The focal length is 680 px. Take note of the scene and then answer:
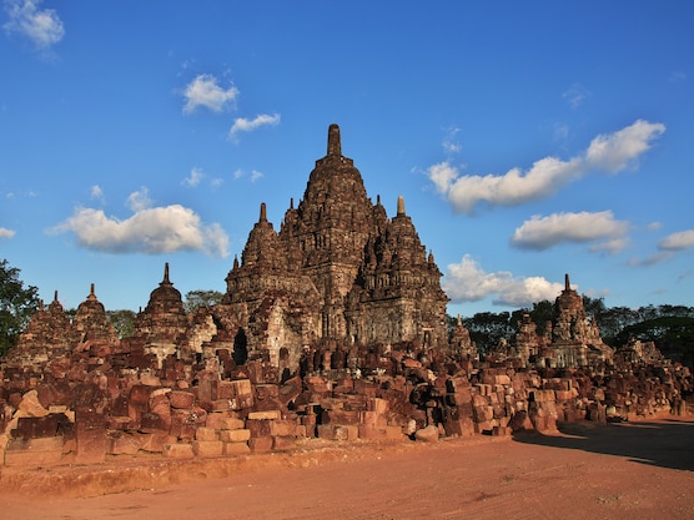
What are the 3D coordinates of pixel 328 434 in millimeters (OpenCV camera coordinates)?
(-324, 3125, 12168)

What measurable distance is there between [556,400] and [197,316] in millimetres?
11553

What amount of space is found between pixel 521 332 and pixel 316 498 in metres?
28.6

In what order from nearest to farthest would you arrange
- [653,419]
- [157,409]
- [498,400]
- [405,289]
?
[157,409]
[498,400]
[653,419]
[405,289]

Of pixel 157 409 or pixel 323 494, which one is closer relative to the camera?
pixel 323 494

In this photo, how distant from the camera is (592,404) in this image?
19118mm

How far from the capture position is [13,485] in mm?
8556

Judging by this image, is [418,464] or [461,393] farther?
[461,393]

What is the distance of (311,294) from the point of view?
144 feet

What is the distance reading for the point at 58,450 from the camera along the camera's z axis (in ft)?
31.1

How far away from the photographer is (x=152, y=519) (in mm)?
7313

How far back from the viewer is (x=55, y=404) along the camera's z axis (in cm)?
1089

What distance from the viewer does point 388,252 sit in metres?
43.3

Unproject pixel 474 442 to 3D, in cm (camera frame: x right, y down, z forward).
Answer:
(254, 362, 1356)

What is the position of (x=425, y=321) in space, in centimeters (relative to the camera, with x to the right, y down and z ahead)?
(466, 366, 4073)

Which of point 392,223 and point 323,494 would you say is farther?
point 392,223

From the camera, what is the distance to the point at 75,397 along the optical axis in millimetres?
10579

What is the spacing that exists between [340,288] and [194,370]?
1103 inches

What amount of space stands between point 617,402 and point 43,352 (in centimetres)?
2187

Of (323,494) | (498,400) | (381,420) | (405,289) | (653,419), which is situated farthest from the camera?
(405,289)

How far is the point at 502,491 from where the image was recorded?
8.45m

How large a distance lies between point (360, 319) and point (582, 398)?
23.6 m

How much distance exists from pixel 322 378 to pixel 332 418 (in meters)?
2.93
